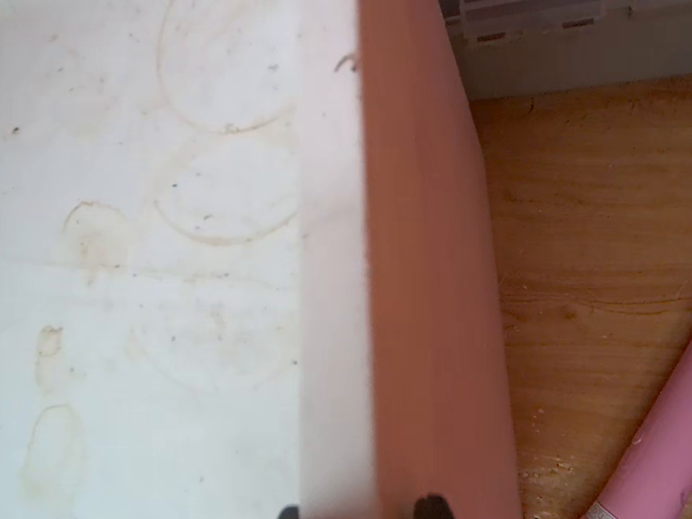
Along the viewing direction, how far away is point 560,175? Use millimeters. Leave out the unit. 348
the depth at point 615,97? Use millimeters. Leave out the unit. 342
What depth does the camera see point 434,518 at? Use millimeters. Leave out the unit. 87
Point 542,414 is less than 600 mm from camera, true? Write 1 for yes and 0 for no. 1
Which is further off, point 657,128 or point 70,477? point 657,128
